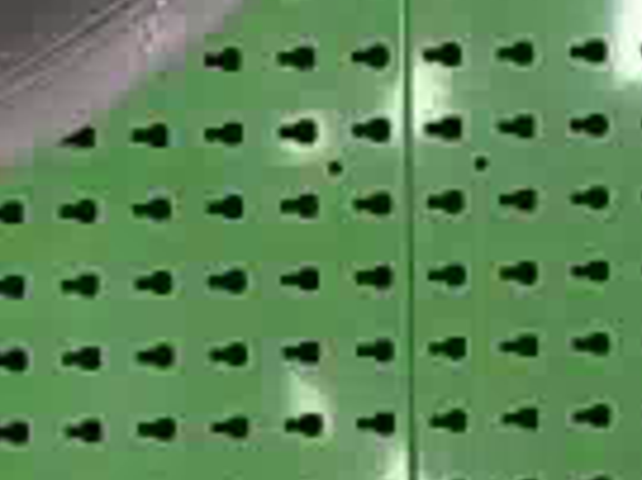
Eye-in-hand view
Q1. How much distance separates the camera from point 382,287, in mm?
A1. ~659 mm

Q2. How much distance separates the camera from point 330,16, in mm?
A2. ~647 mm

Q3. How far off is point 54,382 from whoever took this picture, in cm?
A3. ~63.1 cm

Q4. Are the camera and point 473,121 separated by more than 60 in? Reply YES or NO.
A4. NO

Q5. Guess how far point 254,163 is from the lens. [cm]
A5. ~63.7 cm

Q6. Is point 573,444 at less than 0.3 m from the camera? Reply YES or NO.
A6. NO

